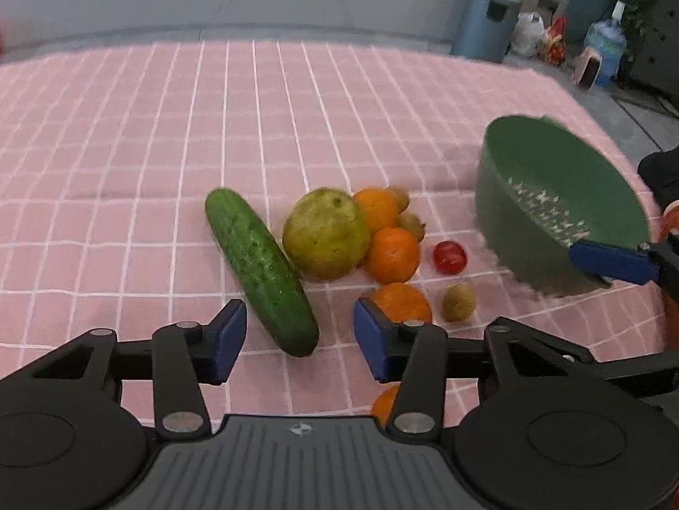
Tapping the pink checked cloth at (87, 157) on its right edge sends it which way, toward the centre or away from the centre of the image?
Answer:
away from the centre
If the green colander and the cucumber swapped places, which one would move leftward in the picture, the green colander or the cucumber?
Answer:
the green colander
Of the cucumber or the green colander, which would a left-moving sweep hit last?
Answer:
the cucumber
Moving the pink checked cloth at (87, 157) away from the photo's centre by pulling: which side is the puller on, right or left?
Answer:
left
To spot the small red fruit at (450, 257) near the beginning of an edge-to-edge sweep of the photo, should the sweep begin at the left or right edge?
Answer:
right
